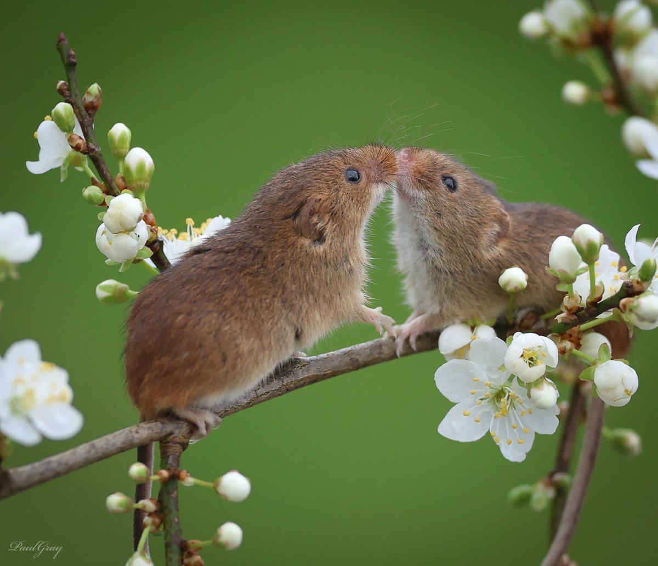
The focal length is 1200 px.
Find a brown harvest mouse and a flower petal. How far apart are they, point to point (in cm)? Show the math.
Brown harvest mouse: pixel (259, 287), depth ≈ 19.1 cm
Flower petal: pixel (466, 422), depth ≈ 18.4 cm
Gap across the image ≈ 3.8 cm
Depth gap = 19.1 - 18.4 = 0.7 cm
Straight-line distance = √(gap across the image² + depth gap²) = √(3.8² + 0.7²) = 3.9 cm
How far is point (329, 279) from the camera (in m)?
0.205
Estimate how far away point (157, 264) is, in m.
0.190
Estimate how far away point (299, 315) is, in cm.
19.5
